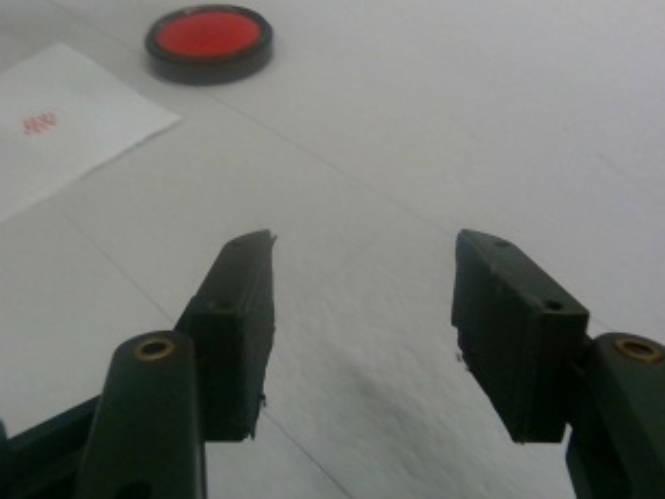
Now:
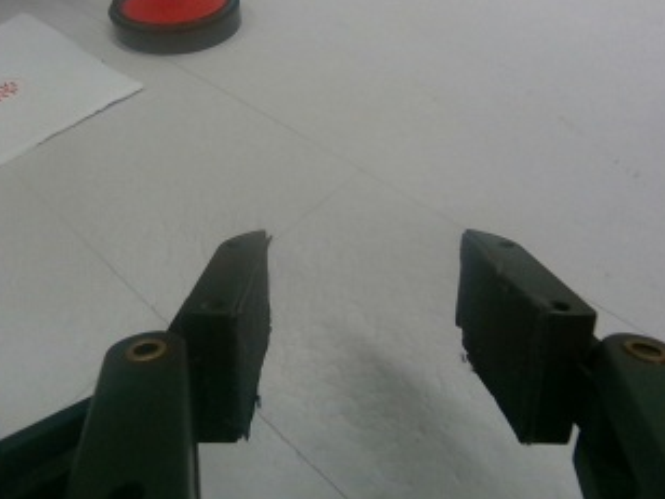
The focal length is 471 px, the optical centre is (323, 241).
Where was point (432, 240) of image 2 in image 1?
hidden
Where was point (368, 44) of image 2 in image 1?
[401, 77]
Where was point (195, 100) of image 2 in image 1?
[233, 133]
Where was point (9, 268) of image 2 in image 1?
[56, 307]
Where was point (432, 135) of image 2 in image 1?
[473, 171]
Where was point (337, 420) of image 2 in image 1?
[398, 473]
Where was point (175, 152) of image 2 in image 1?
[217, 187]
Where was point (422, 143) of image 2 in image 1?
[462, 180]
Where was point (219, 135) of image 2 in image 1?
[259, 169]
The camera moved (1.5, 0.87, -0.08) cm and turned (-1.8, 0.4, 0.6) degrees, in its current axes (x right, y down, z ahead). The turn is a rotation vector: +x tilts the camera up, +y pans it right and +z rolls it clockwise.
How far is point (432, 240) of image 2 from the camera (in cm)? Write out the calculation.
Match in image 1: hidden, so can't triangulate
Depth by eye ≈ 16.1 cm
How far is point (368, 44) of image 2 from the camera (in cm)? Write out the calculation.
Match in image 1: (401, 77)
Lens distortion: small
Without the rotation = (401, 77) rotated by (1.8, -0.4, -0.6) degrees = (397, 60)
Parallax in x = 397 − 368 = 29 px
Pixels from centre = 397 − 323 = 74 px
Depth = (focal length × move right − pixels from centre × move ahead) / parallax = (471 × 1.5 − 74 × (-0.08)) / 29 = (706.5 − (-5.92)) / 29 = 712.42 / 29 = 24.6 cm
